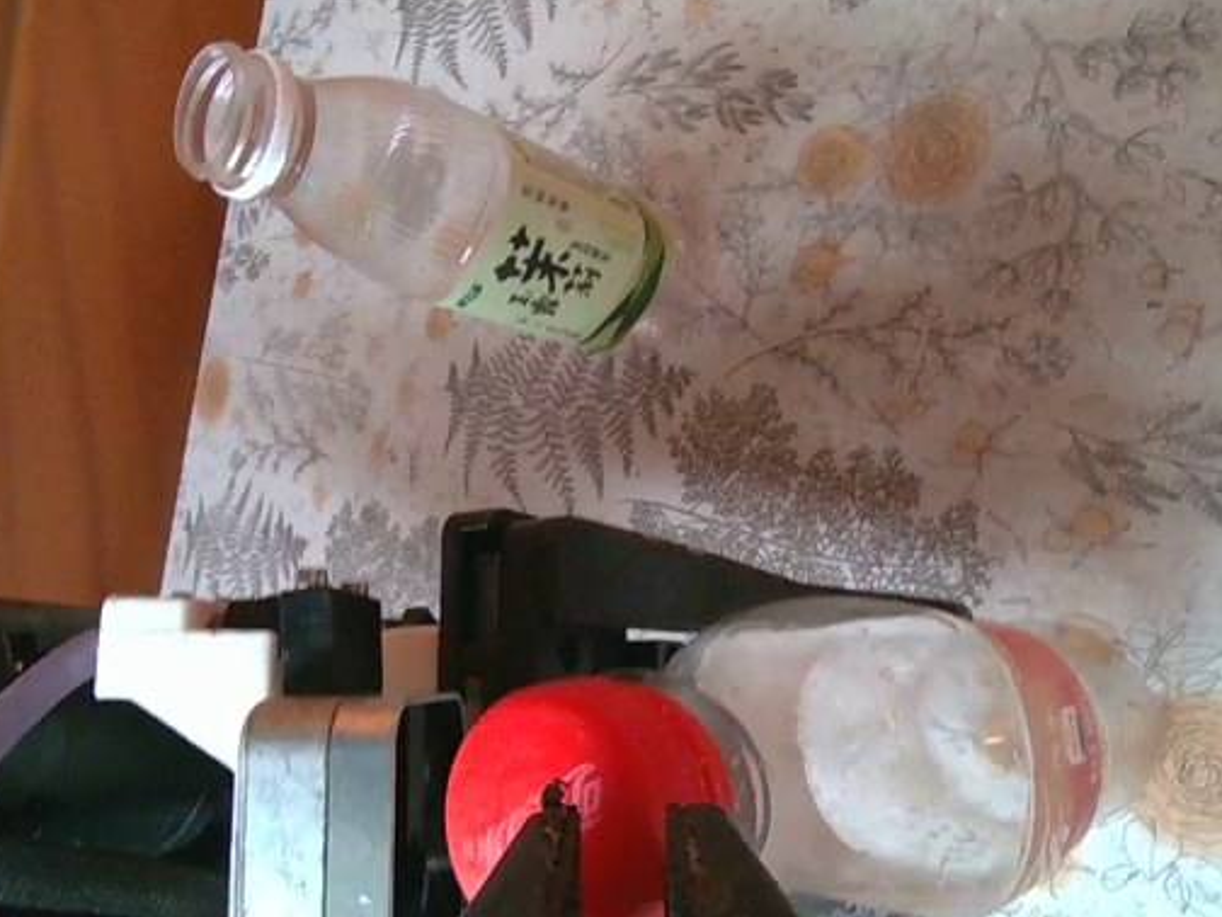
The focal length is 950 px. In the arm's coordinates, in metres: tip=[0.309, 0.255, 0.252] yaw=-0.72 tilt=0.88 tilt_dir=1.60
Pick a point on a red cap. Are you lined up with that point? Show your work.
Red cap: at (629, 750)
Where the gripper would land if lowered straight down: (628, 856)
Gap right in the image ≈ -0.001 m
Gap up in the image ≈ 0.011 m
Image right, in the arm's axes = (cos(yaw), sin(yaw)) = (cos(-0.72), sin(-0.72)) = (0.752, -0.659)
Image up, in the arm's axes = (-sin(yaw), cos(yaw)) = (0.659, 0.752)
Move = gap right · image right + gap up · image up = -0.001 · (0.752, -0.659) + 0.011 · (0.659, 0.752) = (0.006, 0.009) m
New position = tip + move = (0.309, 0.255) + (0.006, 0.009) = (0.315, 0.264) m
Length of the move = √(0.006² + 0.009²) = 0.011 m
Lined up (within 0.02 m)? 0.011 < 0.02, so yes
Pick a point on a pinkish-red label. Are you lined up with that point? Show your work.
Pinkish-red label: at (1058, 712)
Where the gripper would land if lowered straight down: (628, 856)
Gap right in the image ≈ 0.013 m
Gap up in the image ≈ 0.009 m
Image right, in the arm's axes = (cos(yaw), sin(yaw)) = (cos(-0.72), sin(-0.72)) = (0.752, -0.659)
Image up, in the arm's axes = (-sin(yaw), cos(yaw)) = (0.659, 0.752)
Move = gap right · image right + gap up · image up = 0.013 · (0.752, -0.659) + 0.009 · (0.659, 0.752) = (0.016, -0.002) m
New position = tip + move = (0.309, 0.255) + (0.016, -0.002) = (0.325, 0.253) m
Length of the move = √(0.016² + (-0.002)²) = 0.016 m
Lined up (within 0.02 m)? 0.016 < 0.02, so yes
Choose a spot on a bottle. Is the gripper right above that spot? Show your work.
Bottle: at (449, 209)
Where the gripper would land if lowered straight down: (628, 856)
Gap right in the image ≈ -0.153 m
Gap up in the image ≈ 0.160 m
Image right, in the arm's axes = (cos(yaw), sin(yaw)) = (cos(-0.72), sin(-0.72)) = (0.752, -0.659)
Image up, in the arm's axes = (-sin(yaw), cos(yaw)) = (0.659, 0.752)
Move = gap right · image right + gap up · image up = -0.153 · (0.752, -0.659) + 0.160 · (0.659, 0.752) = (-0.010, 0.221) m
New position = tip + move = (0.309, 0.255) + (-0.010, 0.221) = (0.299, 0.476) m
Length of the move = √((-0.010)² + 0.221²) = 0.221 m
Lined up (within 0.02 m)? 0.221 ≥ 0.02, so no
